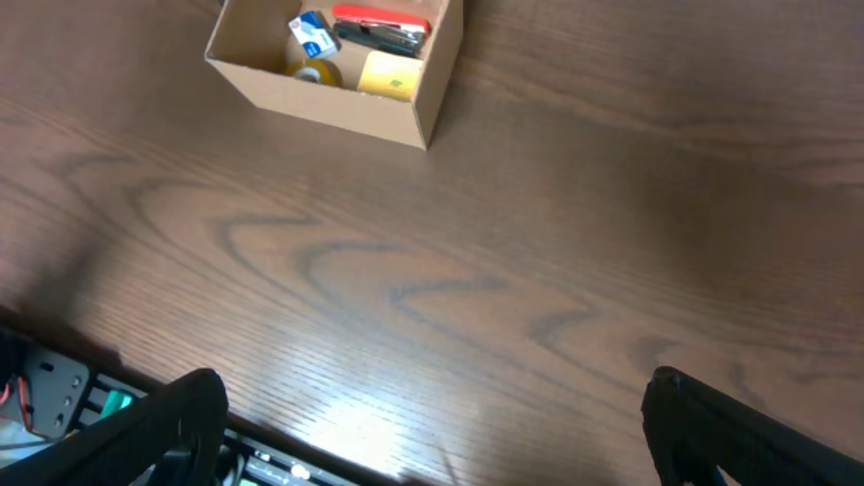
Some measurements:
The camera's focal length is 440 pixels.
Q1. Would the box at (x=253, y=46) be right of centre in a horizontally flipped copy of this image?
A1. yes

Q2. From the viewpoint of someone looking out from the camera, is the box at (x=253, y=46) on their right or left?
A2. left

